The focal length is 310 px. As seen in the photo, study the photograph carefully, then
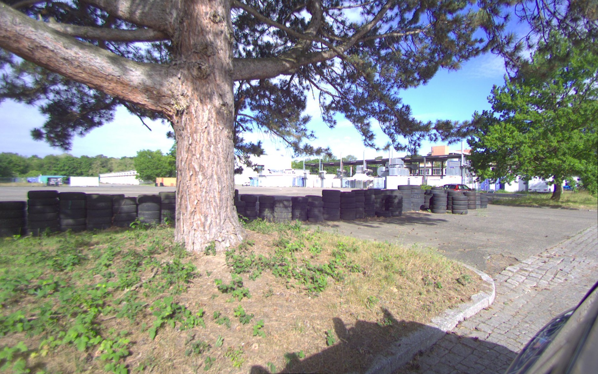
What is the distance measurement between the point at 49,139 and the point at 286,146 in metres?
6.03

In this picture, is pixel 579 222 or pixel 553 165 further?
pixel 553 165

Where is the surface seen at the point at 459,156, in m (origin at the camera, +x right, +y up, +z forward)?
(33.73, 5.30, 63.54)

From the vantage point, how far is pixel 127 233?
23.4ft

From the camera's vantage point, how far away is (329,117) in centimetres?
1220

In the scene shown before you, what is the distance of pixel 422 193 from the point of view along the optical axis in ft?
53.5

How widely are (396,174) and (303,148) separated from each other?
2461 inches

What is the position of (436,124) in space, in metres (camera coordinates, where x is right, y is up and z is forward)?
(4.15, 1.66, 9.05)

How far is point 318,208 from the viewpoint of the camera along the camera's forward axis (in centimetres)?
1133

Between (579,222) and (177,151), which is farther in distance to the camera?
(579,222)

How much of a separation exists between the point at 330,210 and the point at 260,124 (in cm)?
562

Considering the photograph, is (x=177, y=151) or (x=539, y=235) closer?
(x=177, y=151)

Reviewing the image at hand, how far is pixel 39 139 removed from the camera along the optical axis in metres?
8.32

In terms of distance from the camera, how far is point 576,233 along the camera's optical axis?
9.18m

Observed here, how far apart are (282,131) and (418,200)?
10667 millimetres

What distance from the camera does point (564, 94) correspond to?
2031 cm

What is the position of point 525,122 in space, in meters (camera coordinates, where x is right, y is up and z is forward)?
(16.07, 4.07, 21.54)

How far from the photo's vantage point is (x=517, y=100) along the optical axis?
2038cm

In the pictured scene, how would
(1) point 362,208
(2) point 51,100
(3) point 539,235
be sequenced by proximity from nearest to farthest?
(2) point 51,100
(3) point 539,235
(1) point 362,208

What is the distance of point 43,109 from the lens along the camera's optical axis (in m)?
9.53

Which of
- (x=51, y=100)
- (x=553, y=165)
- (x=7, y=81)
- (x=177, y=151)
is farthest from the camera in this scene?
(x=553, y=165)

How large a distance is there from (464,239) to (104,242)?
8.21m

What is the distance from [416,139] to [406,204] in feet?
21.2
